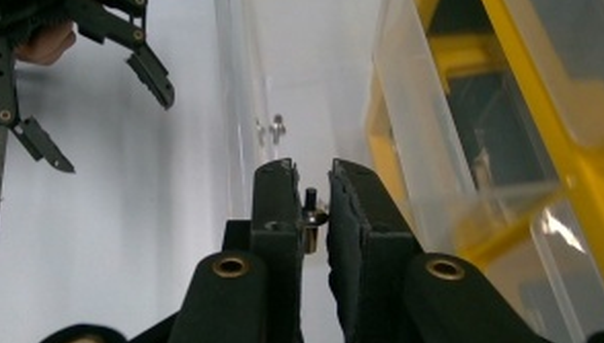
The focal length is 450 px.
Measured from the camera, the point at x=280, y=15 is 219 millimetres away.
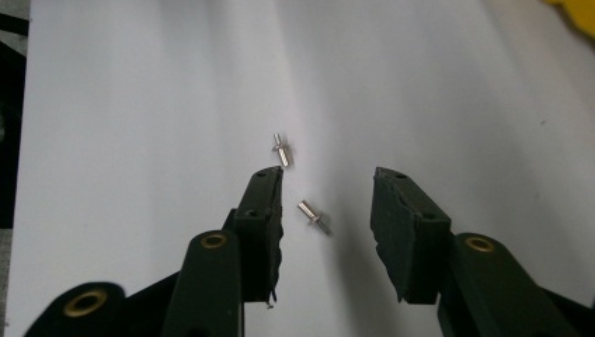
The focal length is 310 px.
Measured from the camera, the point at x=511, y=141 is 139 millimetres away.
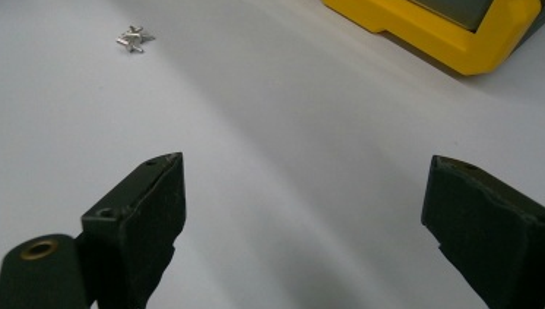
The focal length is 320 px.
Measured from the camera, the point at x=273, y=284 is 145 millimetres away.
